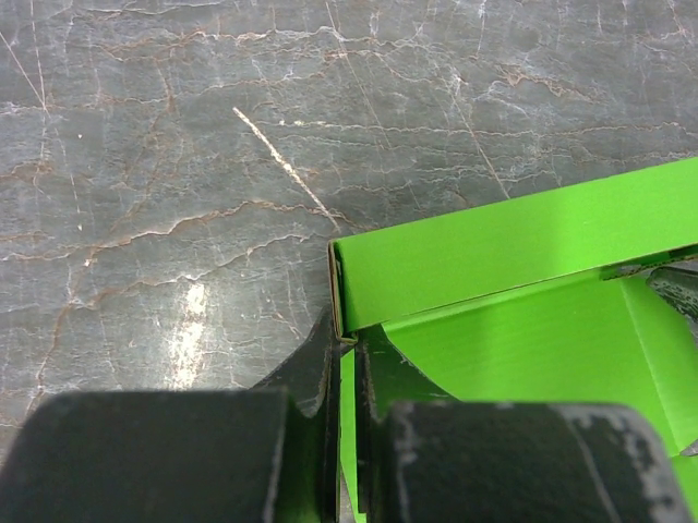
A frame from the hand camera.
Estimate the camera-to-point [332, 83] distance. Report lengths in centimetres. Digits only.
19.0
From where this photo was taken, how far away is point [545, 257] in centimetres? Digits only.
10.7
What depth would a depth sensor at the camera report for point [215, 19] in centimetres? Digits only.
18.5
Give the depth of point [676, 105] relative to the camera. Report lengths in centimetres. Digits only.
21.8
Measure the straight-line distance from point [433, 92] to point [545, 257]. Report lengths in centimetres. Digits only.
12.0
